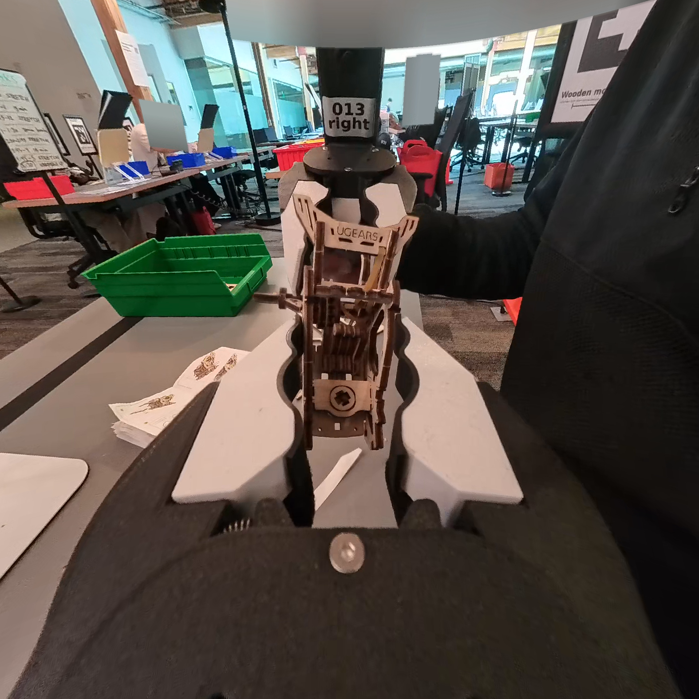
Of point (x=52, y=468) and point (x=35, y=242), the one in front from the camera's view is point (x=52, y=468).
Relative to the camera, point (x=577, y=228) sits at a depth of 221 millimetres.
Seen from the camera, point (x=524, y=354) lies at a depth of 272 millimetres.
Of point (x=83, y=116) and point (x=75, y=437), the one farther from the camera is point (x=83, y=116).
